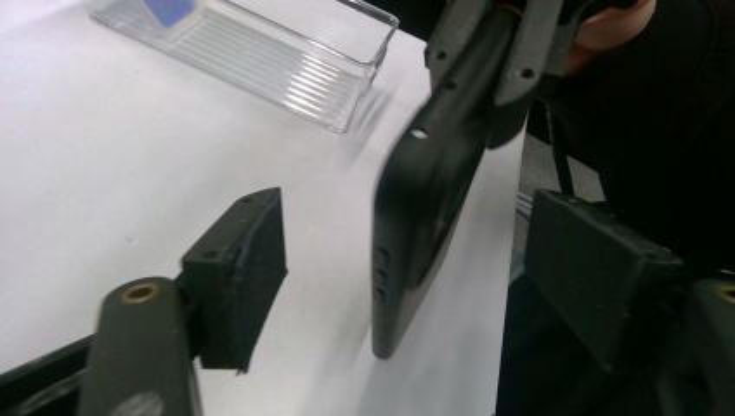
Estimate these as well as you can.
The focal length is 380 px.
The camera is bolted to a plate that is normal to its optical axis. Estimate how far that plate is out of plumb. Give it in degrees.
50°
